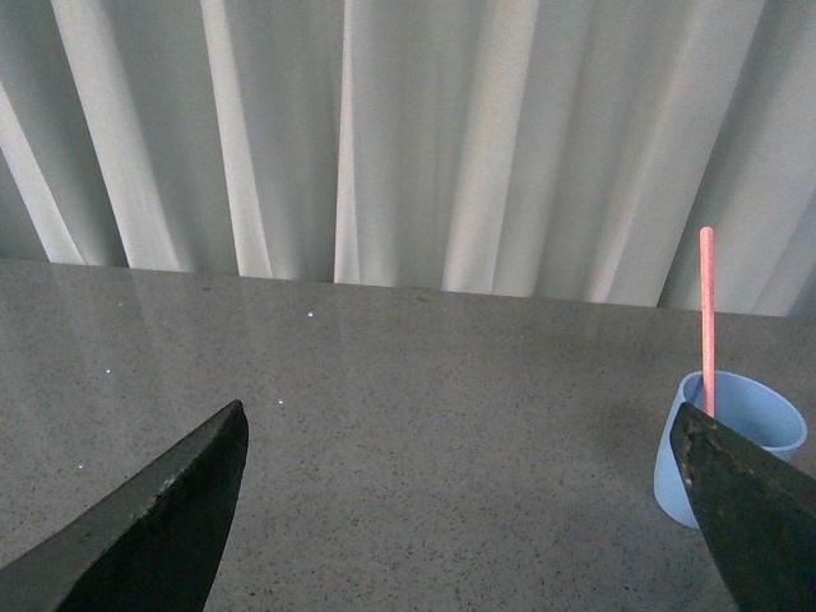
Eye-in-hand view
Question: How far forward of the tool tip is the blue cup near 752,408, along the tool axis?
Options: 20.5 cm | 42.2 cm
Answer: 20.5 cm

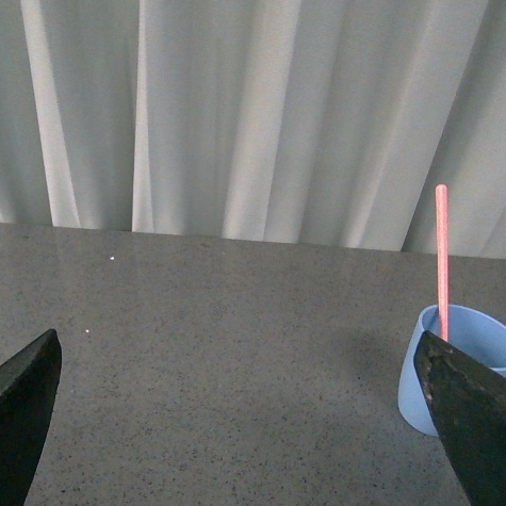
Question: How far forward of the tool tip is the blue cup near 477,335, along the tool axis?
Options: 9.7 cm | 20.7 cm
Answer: 20.7 cm

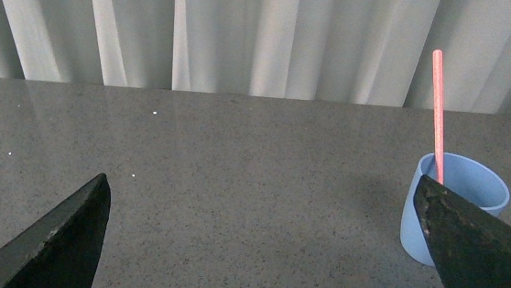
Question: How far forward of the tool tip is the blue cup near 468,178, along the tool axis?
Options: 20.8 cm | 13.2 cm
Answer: 20.8 cm

